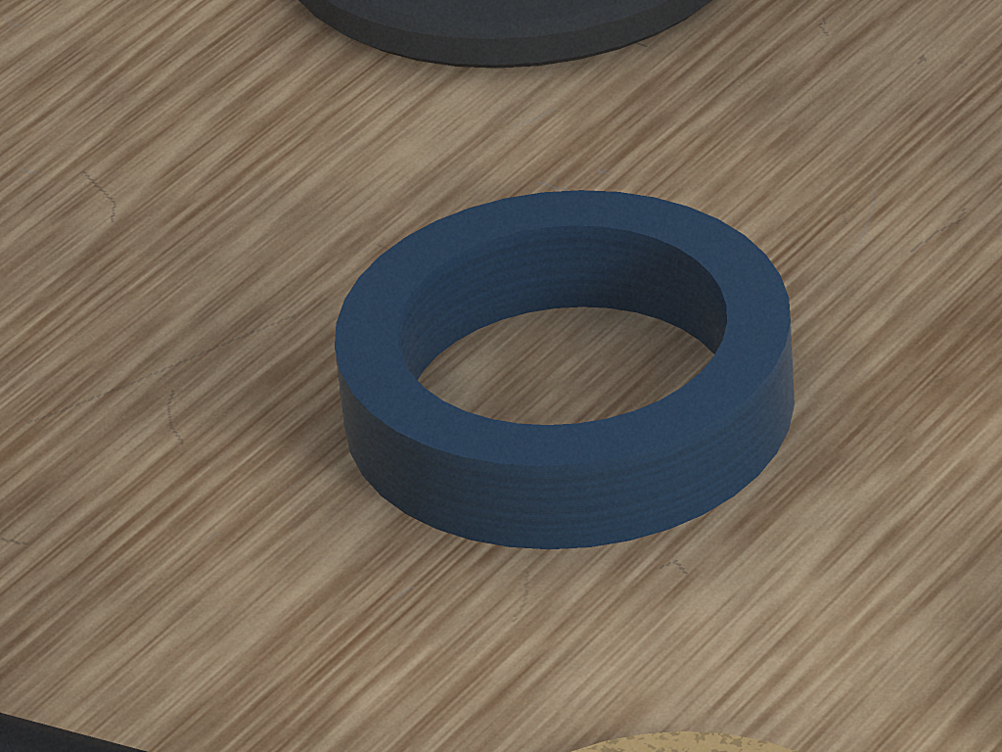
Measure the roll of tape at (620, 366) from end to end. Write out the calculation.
True size ≈ 10.3 cm
Endpoints: (339, 383), (792, 356)
Apparent size = √((792 − 339)² + (383 − 356)²) = 454 px
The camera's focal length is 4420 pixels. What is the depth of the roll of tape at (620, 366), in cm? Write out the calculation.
Depth = focal length × true size / apparent size = 4420 × 10.3 / 454 = 100.3 cm
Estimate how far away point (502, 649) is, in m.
0.963
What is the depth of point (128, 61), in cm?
116.1
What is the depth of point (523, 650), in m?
0.962
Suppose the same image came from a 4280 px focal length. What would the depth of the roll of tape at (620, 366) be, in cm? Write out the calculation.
Depth = focal length × true size / apparent size = 4280 × 10.3 / 454 = 97.1 cm
